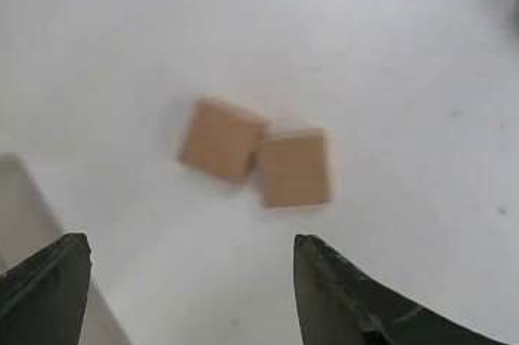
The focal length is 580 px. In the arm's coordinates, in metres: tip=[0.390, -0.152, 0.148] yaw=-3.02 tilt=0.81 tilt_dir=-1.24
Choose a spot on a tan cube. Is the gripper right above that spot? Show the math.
Tan cube: pixel (291, 159)
Going straight down, the gripper lands at: (257, 188)
Error right in the picture ≈ 0.018 m
Error up in the picture ≈ 0.016 m
Picture right, in the arm's axes = (cos(yaw), sin(yaw)) = (cos(-3.02), sin(-3.02)) = (-0.993, -0.121)
Picture up, in the arm's axes = (-sin(yaw), cos(yaw)) = (0.121, -0.993)
Move = error right * picture right + error up * picture up = 0.018 * (-0.993, -0.121) + 0.016 * (0.121, -0.993) = (-0.016, -0.018) m
New position = tip + move = (0.390, -0.152) + (-0.016, -0.018) = (0.374, -0.170) m
Distance to move = sqrt((-0.016)^2 + (-0.018)^2) = 0.024 m
Lined up (within 0.02 m)? 0.024 >= 0.02, so no
